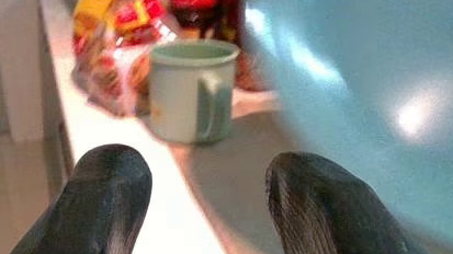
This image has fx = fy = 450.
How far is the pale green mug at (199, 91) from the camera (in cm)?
39.1
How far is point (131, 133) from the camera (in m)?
0.424
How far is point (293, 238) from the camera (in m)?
0.090
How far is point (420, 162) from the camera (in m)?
0.180
